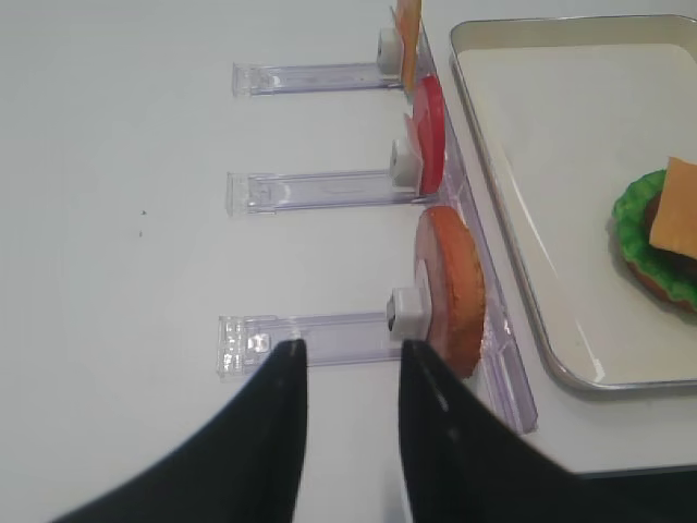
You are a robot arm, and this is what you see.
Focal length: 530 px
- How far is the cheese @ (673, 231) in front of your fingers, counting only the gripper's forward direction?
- 20.5 cm
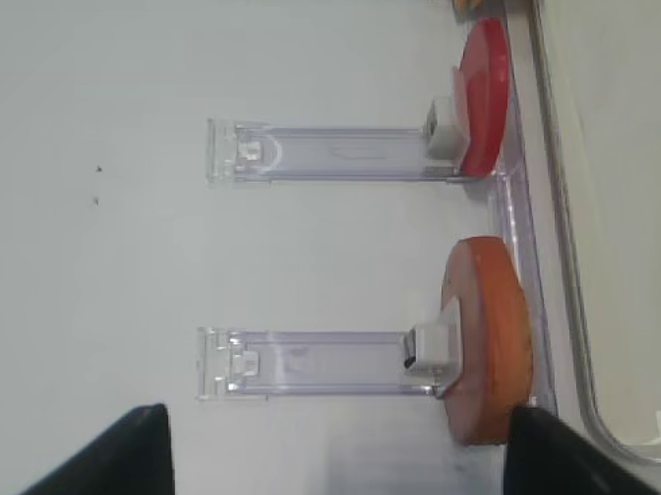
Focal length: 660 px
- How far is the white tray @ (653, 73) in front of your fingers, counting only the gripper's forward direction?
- 33.3 cm
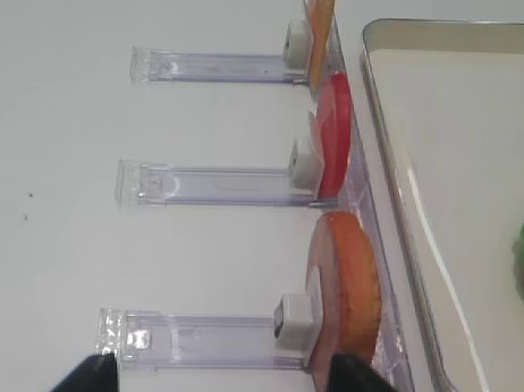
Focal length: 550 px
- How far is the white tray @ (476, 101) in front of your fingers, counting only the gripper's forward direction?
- 38.4 cm
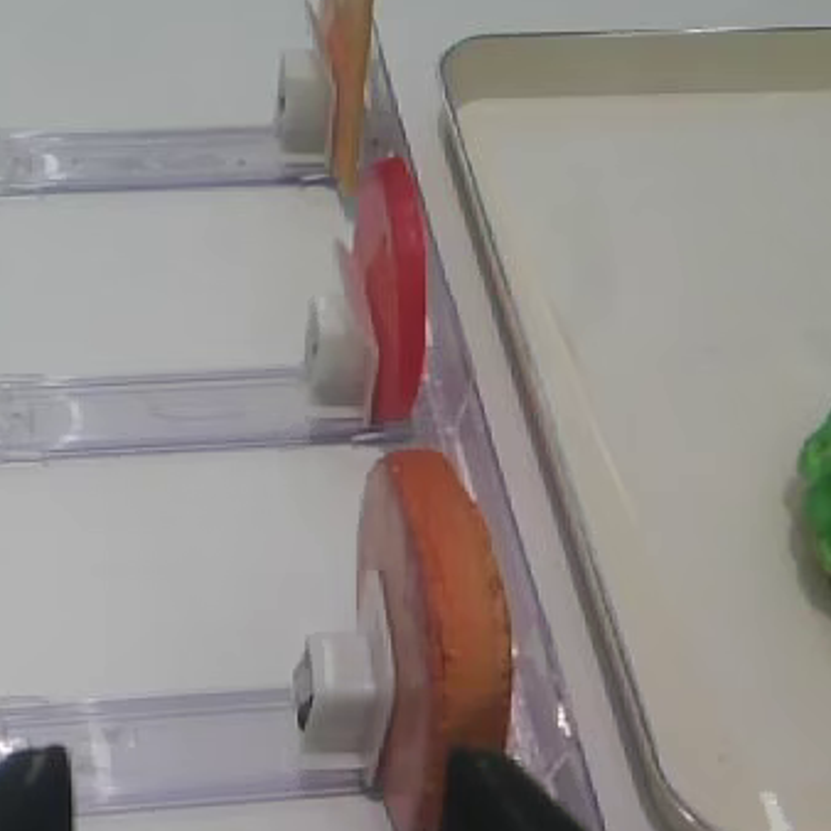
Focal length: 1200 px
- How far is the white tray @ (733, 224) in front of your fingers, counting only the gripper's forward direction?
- 38.3 cm
